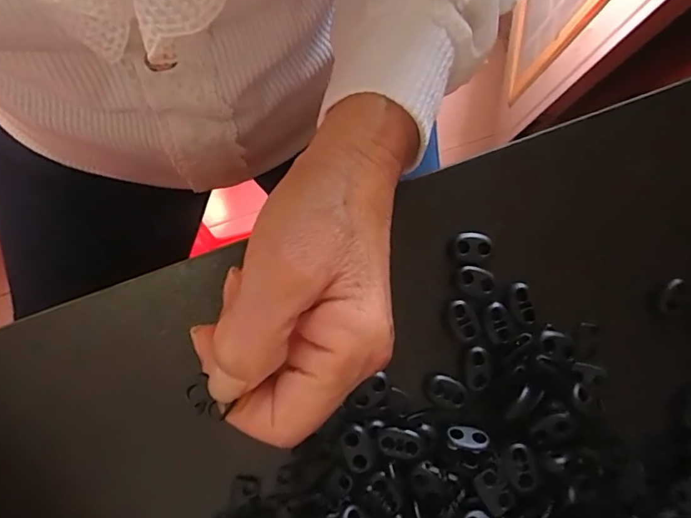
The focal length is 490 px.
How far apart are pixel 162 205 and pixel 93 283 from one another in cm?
9.8

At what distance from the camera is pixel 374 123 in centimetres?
19.2

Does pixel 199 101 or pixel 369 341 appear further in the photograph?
pixel 199 101

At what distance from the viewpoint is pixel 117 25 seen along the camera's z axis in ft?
0.679

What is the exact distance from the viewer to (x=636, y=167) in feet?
1.499

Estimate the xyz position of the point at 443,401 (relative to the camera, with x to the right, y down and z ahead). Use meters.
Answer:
(0.046, 0.067, 0.229)

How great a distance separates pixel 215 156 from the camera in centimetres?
35.1

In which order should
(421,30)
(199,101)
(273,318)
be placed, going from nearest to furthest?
(273,318) < (421,30) < (199,101)

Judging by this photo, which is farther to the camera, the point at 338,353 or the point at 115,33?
the point at 115,33

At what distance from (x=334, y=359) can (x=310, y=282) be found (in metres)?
0.027

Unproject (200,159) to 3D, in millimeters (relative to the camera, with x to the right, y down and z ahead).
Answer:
(-103, -71, 350)

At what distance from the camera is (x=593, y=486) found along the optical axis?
0.229 meters

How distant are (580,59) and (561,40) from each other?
8.7 cm

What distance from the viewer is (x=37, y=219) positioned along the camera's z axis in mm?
443

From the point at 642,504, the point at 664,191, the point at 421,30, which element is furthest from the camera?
the point at 664,191

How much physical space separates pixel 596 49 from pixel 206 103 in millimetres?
495

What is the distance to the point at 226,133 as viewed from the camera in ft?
1.073

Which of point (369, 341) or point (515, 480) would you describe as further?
point (515, 480)

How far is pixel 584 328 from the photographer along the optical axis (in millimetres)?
240

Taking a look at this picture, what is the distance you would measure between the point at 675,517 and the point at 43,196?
19.61 inches

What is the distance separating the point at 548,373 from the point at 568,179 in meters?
0.380

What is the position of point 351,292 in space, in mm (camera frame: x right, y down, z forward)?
(2, 11, 167)

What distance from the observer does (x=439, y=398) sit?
0.229m
